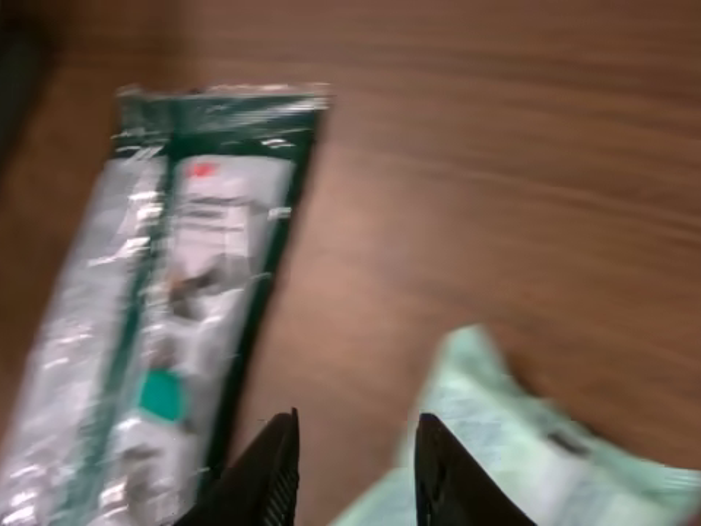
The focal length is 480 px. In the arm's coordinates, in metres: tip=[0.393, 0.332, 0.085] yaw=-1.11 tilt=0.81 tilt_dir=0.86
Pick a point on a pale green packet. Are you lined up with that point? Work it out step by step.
Pale green packet: at (596, 487)
Going straight down, the gripper lands at: (451, 424)
Gap right in the image ≈ 0.047 m
Gap up in the image ≈ -0.018 m
Image right, in the arm's axes = (cos(yaw), sin(yaw)) = (cos(-1.11), sin(-1.11)) = (0.445, -0.896)
Image up, in the arm's axes = (-sin(yaw), cos(yaw)) = (0.896, 0.445)
Move = gap right · image right + gap up · image up = 0.047 · (0.445, -0.896) + (-0.018) · (0.896, 0.445) = (0.005, -0.050) m
New position = tip + move = (0.393, 0.332) + (0.005, -0.050) = (0.398, 0.282) m
Length of the move = √(0.005² + (-0.050)²) = 0.050 m
Lined up (within 0.02 m)? 0.050 ≥ 0.02, so no
